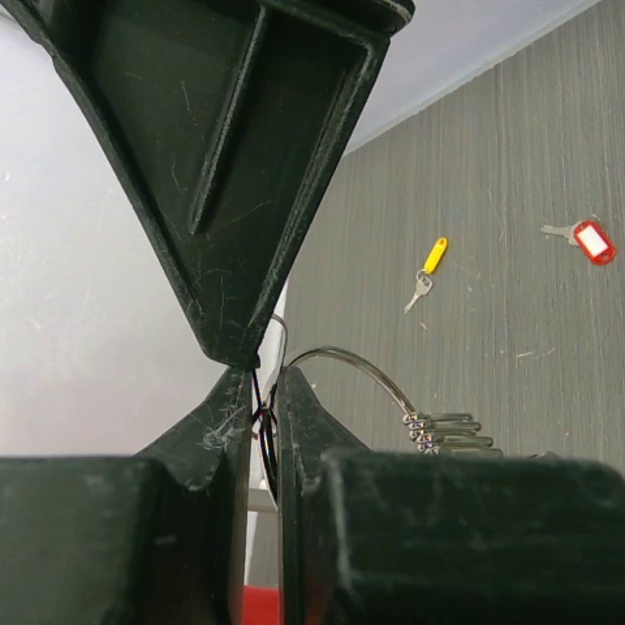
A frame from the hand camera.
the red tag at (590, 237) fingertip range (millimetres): 448
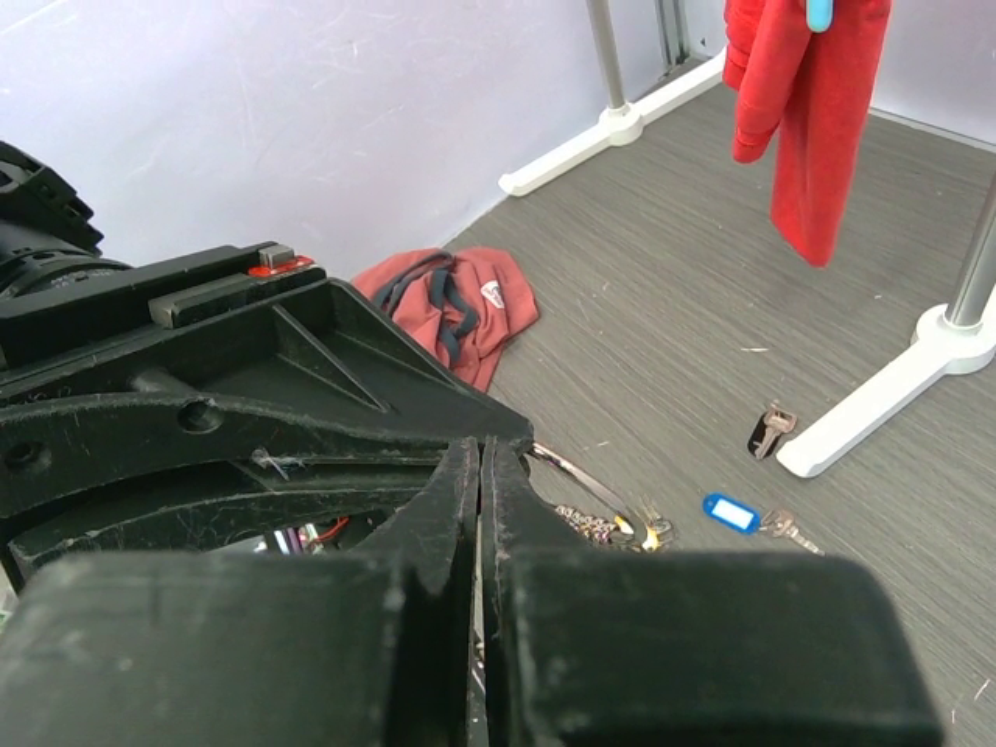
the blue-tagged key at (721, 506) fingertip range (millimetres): 428
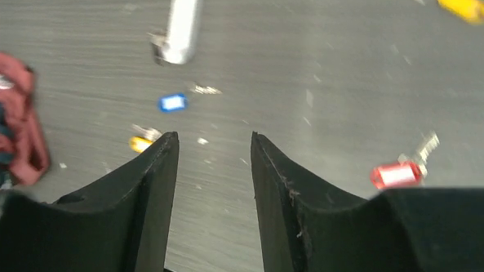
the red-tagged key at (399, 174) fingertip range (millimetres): 275
